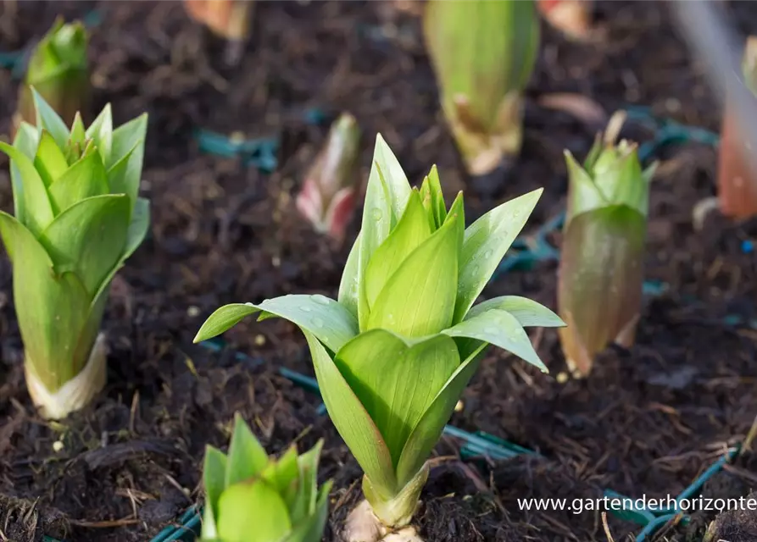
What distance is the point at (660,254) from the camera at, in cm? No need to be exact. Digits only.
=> 75
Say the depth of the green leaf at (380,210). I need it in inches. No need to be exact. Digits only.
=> 19
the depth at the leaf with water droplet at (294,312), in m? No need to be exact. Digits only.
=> 0.47
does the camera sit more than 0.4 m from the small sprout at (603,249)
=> yes
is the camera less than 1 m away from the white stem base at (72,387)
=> yes
